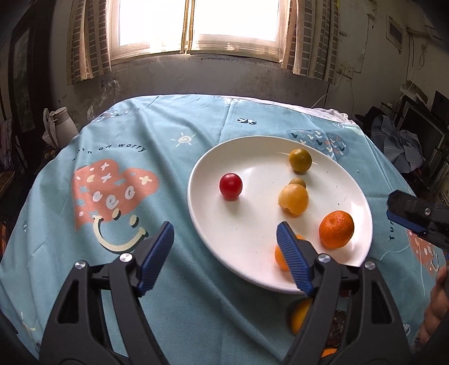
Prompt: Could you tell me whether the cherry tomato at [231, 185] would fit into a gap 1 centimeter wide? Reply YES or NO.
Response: NO.

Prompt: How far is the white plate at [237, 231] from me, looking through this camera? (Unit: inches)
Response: 7 inches.

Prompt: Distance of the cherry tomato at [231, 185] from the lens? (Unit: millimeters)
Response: 206 millimeters.

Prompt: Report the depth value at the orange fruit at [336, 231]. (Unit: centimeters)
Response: 16 centimeters.

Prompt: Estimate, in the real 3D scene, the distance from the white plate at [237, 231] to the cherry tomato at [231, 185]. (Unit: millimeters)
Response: 54 millimeters.

